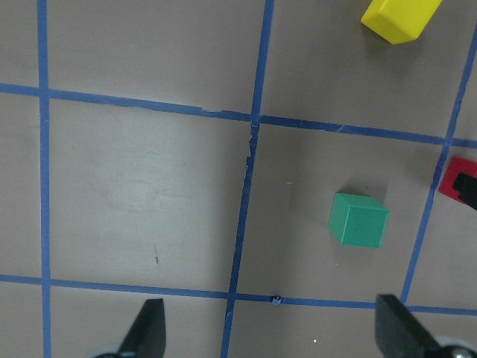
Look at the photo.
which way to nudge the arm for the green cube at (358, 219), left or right Right, judging by the image.
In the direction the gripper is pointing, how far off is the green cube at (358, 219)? Estimated 23.6 centimeters.
